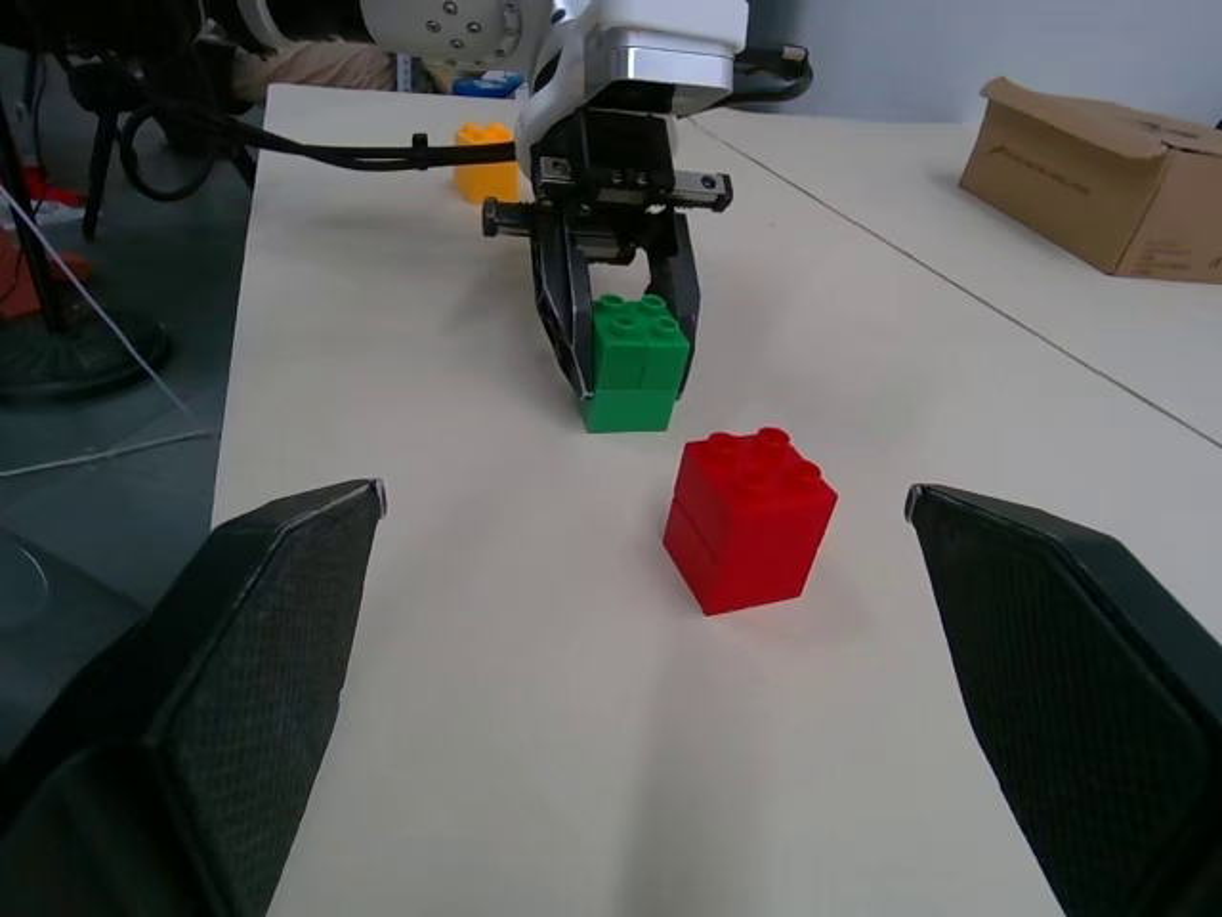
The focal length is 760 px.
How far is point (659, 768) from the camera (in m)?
0.165
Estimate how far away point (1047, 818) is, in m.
0.070
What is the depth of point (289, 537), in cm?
7.4
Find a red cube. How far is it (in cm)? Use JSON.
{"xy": [753, 505], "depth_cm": 18.8}
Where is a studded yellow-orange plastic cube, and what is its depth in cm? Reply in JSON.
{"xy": [482, 182], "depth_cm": 43.6}
